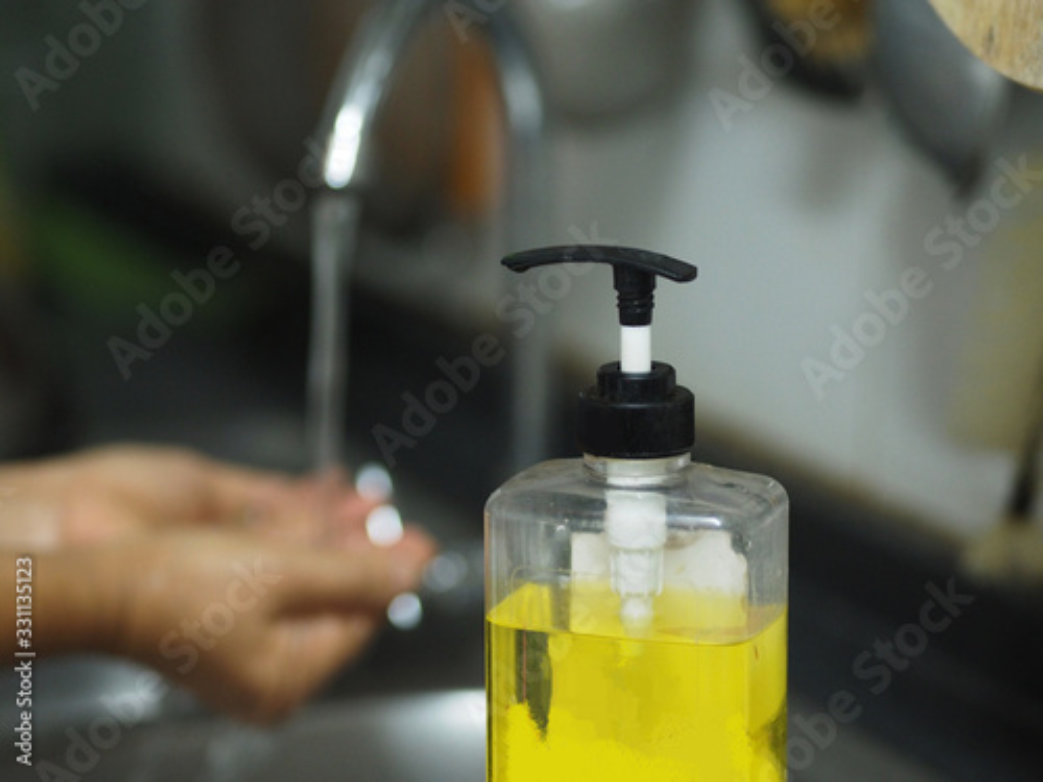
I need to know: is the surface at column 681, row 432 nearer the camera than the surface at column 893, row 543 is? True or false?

True.

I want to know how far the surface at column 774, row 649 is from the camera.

569 mm.

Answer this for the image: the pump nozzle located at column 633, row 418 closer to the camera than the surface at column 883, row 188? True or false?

True.

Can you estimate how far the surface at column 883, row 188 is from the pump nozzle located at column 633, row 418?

219 mm.

